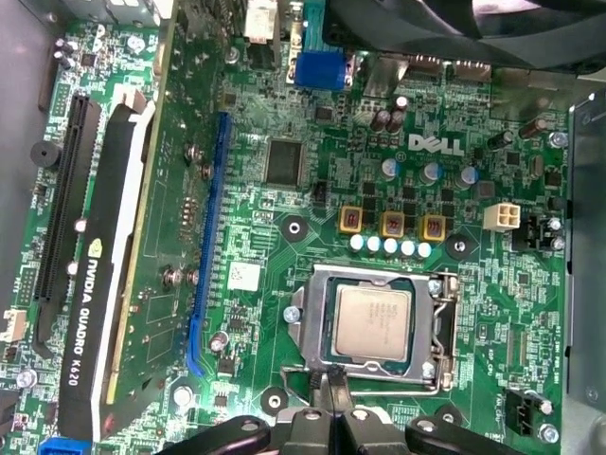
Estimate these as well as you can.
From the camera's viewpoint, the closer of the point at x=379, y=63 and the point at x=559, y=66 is the point at x=559, y=66.
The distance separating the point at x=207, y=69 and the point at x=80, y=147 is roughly 7.0 centimetres.
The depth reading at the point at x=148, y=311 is 10.5 centimetres.
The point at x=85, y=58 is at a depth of 17.5 centimetres.
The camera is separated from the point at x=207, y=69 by 13.6 centimetres.
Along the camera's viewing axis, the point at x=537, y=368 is 16.5 centimetres out.
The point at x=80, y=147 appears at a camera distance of 16.0 centimetres.
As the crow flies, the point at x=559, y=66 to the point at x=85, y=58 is 19.6 centimetres.
